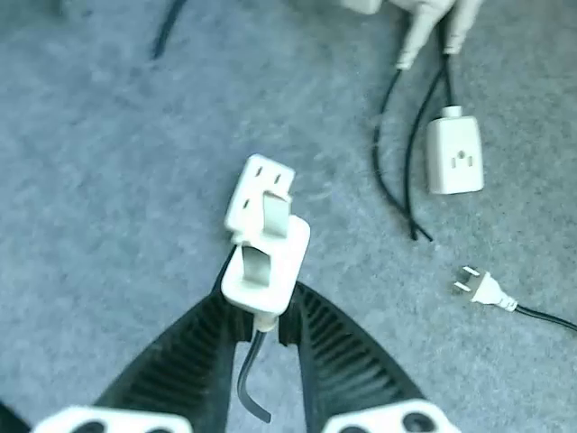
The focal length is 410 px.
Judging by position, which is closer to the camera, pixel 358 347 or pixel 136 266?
pixel 358 347

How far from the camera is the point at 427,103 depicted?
274 mm

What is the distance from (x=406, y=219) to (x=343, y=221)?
1.74 inches

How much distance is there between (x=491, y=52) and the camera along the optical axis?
0.279 m

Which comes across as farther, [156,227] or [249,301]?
[156,227]

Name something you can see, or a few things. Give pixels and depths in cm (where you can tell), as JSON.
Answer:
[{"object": "grey felt-covered table", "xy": [109, 180], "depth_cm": 25.4}, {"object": "small white two-prong plug", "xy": [482, 289], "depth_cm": 27.9}, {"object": "white slotted outlet socket block", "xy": [260, 191]}]

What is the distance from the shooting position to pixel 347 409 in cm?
8.1

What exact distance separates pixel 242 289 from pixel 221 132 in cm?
16.7

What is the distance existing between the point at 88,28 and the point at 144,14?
3.4 cm

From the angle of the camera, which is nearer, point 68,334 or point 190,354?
point 190,354

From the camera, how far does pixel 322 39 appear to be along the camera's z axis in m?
0.264

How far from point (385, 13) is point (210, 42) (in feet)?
0.379

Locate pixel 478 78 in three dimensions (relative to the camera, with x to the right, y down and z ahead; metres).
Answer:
(0.124, -0.094, 0.279)

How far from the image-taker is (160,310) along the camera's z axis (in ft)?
0.871

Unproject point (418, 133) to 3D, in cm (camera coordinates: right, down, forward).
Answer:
(8.2, -5.6, 27.5)

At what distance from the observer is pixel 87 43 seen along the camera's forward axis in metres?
0.246

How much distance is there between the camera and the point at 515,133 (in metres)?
0.285

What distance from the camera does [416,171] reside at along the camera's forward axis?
0.912 ft
